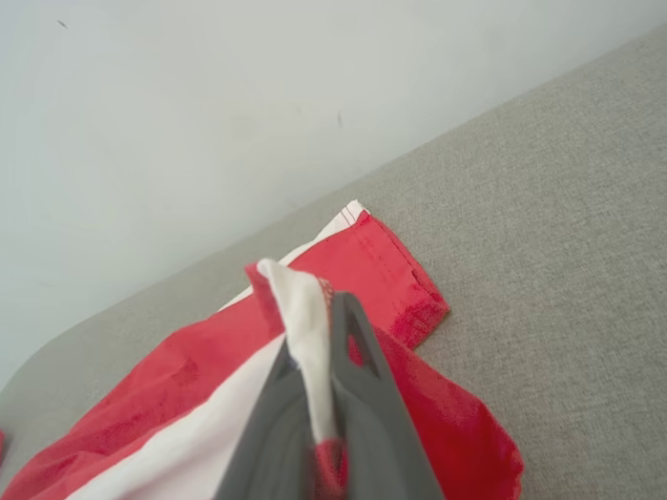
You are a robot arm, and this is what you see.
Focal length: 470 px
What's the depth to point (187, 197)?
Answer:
About 62.2 centimetres.
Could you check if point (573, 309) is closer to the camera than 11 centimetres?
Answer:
No.
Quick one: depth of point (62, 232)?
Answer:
About 68.6 centimetres.
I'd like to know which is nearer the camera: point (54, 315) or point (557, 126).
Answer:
Point (557, 126).
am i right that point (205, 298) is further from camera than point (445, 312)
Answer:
Yes.
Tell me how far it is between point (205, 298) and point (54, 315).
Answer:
About 54.6 centimetres.
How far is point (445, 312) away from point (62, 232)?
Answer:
About 64.1 centimetres.
